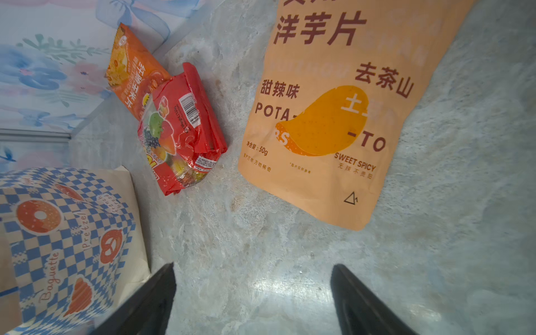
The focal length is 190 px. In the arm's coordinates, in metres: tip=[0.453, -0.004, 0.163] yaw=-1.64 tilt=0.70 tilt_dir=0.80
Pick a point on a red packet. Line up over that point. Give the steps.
Red packet: at (179, 130)
Spot straight below the gripper: (317, 218)
Offset right in the picture ≈ -0.194 m
Offset up in the picture ≈ 0.095 m
Picture right, in the arm's axes = (cos(yaw), sin(yaw)) = (cos(-1.64), sin(-1.64)) = (-0.069, -0.998)
Picture up, in the arm's axes = (-sin(yaw), cos(yaw)) = (0.998, -0.069)
Move = offset right × picture right + offset up × picture up = -0.194 × (-0.069, -0.998) + 0.095 × (0.998, -0.069) = (0.108, 0.187) m
New position = tip + move = (0.453, -0.004) + (0.108, 0.187) = (0.561, 0.183) m
Length of the move = √(0.108² + 0.187²) = 0.216 m
Lined up before moving (within 0.02 m)? 0.216 ≥ 0.02, so no
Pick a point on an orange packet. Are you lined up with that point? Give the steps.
Orange packet: at (133, 76)
Spot straight below the gripper: (317, 218)
Offset right in the picture ≈ -0.331 m
Offset up in the picture ≈ 0.199 m
Picture right, in the arm's axes = (cos(yaw), sin(yaw)) = (cos(-1.64), sin(-1.64)) = (-0.069, -0.998)
Picture up, in the arm's axes = (-sin(yaw), cos(yaw)) = (0.998, -0.069)
Move = offset right × picture right + offset up × picture up = -0.331 × (-0.069, -0.998) + 0.199 × (0.998, -0.069) = (0.221, 0.317) m
New position = tip + move = (0.453, -0.004) + (0.221, 0.317) = (0.674, 0.313) m
Length of the move = √(0.221² + 0.317²) = 0.386 m
Lined up (within 0.02 m)? 0.386 ≥ 0.02, so no
